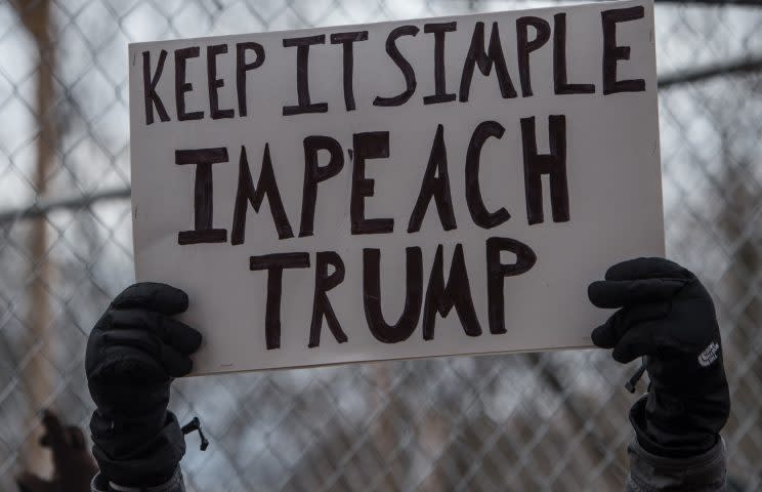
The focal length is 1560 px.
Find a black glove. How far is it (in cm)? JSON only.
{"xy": [138, 383], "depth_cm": 163.9}
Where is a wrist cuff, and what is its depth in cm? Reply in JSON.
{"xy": [143, 457], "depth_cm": 167.6}
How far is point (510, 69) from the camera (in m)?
1.720
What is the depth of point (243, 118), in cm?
174.4
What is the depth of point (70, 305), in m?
2.135
